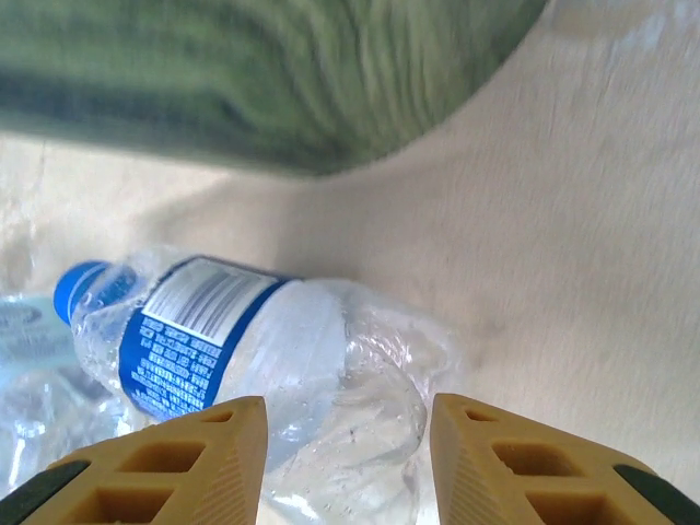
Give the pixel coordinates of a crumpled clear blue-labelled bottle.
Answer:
(273, 350)

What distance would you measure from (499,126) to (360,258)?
0.060 meters

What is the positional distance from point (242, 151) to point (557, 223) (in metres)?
0.086

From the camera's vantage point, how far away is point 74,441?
0.577 feet

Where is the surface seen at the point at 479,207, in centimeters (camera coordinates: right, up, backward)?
(3.9, 1.6, -12.8)

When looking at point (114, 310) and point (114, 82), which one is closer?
point (114, 82)

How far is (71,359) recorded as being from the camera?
0.180 metres

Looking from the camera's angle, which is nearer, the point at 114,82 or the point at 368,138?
the point at 114,82

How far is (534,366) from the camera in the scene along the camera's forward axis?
0.120 meters

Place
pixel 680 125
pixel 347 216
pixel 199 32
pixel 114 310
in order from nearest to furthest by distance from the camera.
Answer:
pixel 199 32 < pixel 680 125 < pixel 114 310 < pixel 347 216

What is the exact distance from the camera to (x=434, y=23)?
0.292 feet

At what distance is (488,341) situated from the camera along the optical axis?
127 millimetres

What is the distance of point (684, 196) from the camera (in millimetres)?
104

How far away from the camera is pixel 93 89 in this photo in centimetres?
6.8

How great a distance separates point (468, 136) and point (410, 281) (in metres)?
0.048

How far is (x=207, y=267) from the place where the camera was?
0.421ft

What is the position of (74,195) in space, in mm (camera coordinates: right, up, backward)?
(-155, 37, -243)

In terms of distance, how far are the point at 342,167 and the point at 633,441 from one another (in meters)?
0.111
